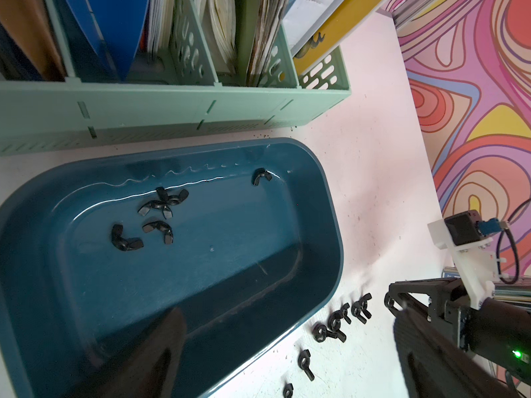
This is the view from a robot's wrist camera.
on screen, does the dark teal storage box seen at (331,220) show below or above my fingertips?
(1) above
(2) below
1
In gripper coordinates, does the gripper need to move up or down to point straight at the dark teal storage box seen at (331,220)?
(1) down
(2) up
1
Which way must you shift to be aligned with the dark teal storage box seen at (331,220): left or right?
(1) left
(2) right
2
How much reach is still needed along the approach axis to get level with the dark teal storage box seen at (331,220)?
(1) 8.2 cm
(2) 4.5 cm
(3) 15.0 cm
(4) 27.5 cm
3
